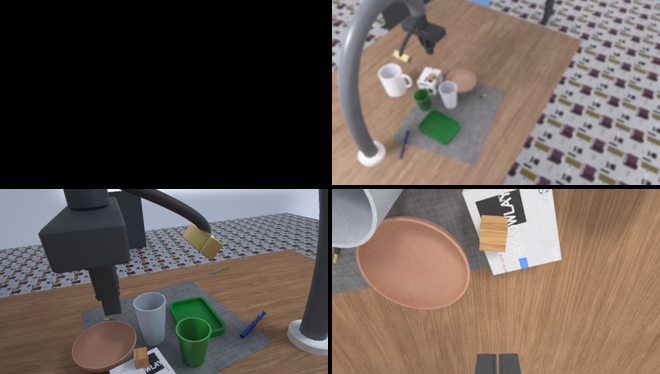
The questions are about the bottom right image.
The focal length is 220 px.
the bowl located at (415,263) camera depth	0.309 m
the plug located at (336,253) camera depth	0.297 m
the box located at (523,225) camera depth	0.207 m
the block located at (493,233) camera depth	0.187 m
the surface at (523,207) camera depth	0.196 m
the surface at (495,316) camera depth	0.383 m
